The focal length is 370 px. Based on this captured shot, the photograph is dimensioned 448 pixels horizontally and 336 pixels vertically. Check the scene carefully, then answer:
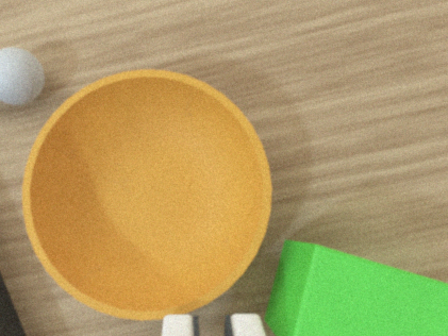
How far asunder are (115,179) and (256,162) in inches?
2.45

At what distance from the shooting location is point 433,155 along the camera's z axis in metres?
0.17

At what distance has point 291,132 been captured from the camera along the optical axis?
171 millimetres

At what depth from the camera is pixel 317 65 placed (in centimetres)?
17.6

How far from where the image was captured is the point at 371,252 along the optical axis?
165 mm

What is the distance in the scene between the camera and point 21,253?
15.3cm

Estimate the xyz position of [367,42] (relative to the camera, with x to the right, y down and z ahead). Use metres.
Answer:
(0.062, -0.056, 0.180)

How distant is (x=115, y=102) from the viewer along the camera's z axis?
0.15 metres

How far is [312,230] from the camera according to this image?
6.48 inches

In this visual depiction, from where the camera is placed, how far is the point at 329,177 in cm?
16.9

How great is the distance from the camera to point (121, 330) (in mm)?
152

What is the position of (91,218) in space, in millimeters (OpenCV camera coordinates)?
(-58, 22, 152)

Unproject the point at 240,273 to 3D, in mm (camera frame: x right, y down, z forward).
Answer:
(5, 37, 132)
